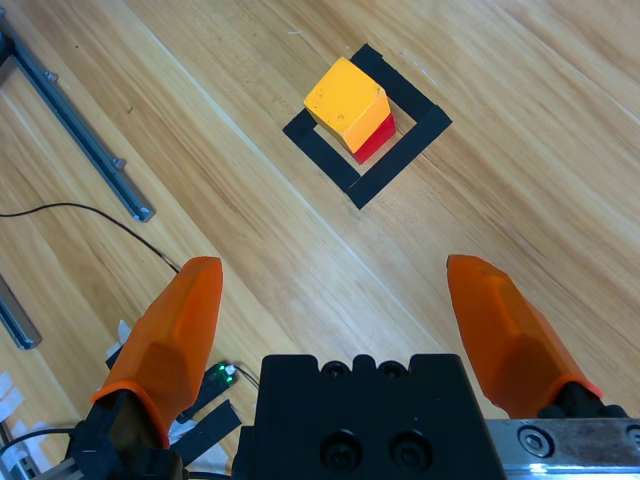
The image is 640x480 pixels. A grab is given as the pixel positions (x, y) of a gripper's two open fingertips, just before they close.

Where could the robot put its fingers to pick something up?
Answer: [[347, 174], [359, 54]]

